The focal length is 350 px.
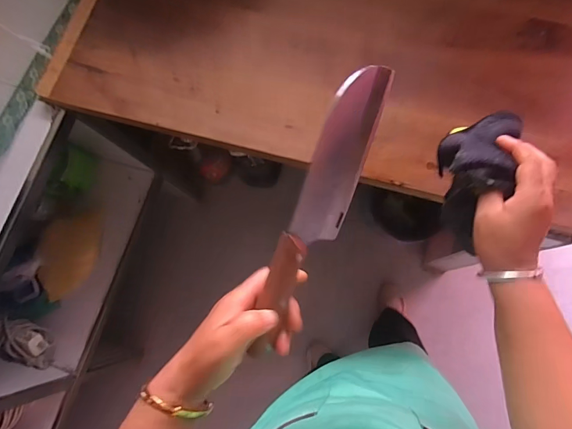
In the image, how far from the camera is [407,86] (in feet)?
1.887

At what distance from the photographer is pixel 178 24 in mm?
672

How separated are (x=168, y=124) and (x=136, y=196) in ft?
1.552

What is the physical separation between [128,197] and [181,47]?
50.8 cm

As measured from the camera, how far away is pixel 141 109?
24.70 inches

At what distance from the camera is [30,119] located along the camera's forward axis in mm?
688

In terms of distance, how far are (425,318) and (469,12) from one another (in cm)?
90.7

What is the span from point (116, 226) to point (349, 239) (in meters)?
0.712

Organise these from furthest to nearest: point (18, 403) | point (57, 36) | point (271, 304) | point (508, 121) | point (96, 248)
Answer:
point (96, 248) > point (18, 403) > point (57, 36) > point (508, 121) > point (271, 304)

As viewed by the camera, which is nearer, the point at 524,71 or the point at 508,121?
the point at 508,121

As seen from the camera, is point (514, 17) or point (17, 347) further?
point (17, 347)

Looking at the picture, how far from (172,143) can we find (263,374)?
0.737m

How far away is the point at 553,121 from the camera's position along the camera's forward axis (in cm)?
53.1

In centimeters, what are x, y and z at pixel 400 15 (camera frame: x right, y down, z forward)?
(20.1, -34.8, 59.1)

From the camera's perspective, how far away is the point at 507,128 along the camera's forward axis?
34.5 cm

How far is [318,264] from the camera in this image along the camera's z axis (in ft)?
3.801

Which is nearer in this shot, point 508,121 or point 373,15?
point 508,121

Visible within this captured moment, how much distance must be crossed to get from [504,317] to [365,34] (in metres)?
0.500

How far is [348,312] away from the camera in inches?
46.24

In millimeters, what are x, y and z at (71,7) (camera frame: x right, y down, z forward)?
(-422, -411, 728)

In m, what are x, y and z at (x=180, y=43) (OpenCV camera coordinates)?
(-0.191, -0.314, 0.659)

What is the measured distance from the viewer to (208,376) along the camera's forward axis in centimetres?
28.8

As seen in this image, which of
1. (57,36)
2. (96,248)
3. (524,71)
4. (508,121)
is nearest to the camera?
(508,121)
